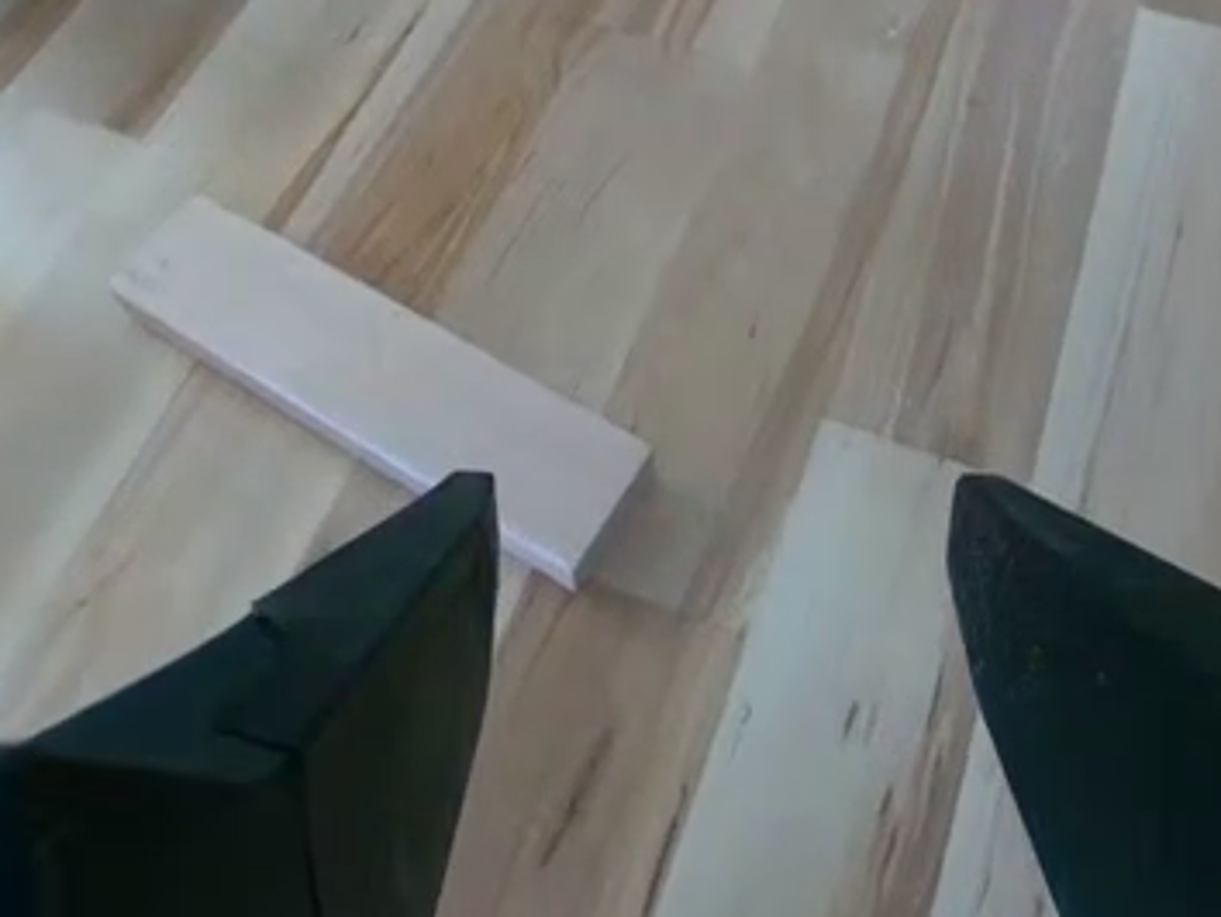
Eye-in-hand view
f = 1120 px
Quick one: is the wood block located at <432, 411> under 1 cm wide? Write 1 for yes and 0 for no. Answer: 0
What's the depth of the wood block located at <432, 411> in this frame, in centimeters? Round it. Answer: 23 cm.
